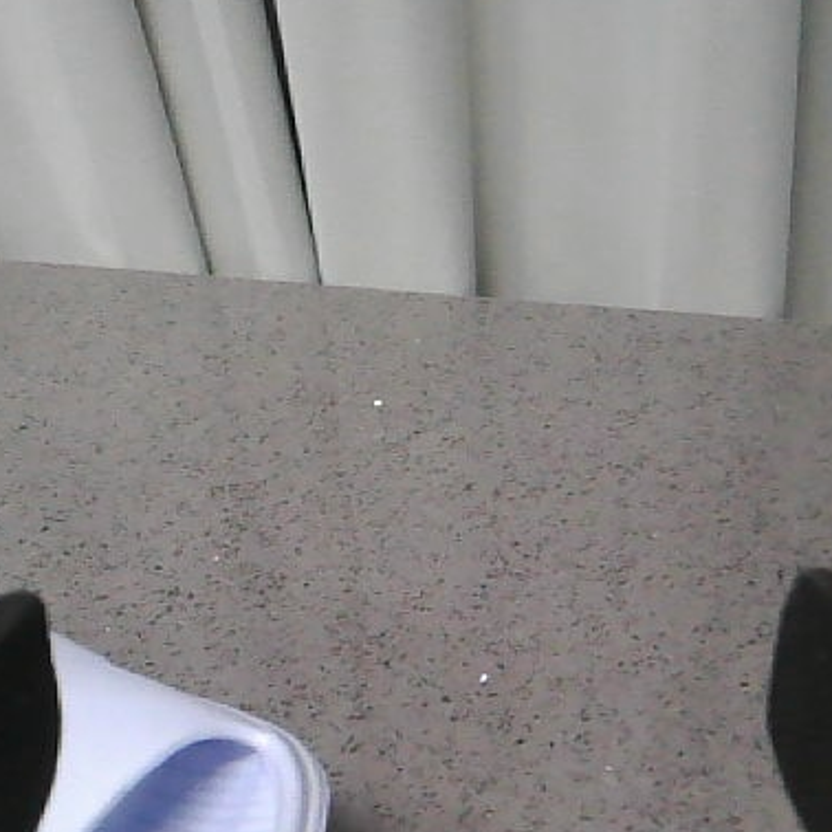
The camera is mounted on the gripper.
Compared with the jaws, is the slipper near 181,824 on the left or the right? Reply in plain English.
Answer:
With respect to the fingers, the slipper near 181,824 is located on the left.
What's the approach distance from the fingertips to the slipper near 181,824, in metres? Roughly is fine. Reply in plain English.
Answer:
Counting only the direction the gripper points, the slipper near 181,824 is ahead of the jaw tips by 0.12m.
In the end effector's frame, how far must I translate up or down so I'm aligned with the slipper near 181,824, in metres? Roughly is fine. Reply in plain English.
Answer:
The up/down offset of the slipper near 181,824 from the tool axis, in the tool frame, is 0.13m down.
